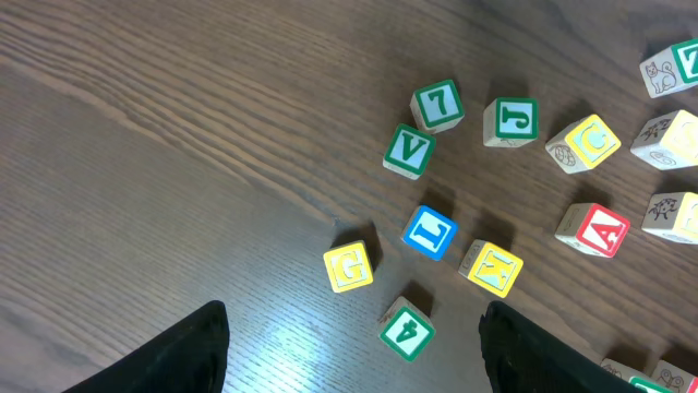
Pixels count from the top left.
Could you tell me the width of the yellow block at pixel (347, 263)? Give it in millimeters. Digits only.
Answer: 30
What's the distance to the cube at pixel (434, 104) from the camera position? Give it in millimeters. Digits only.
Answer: 258
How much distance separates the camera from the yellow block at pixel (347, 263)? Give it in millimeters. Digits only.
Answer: 255
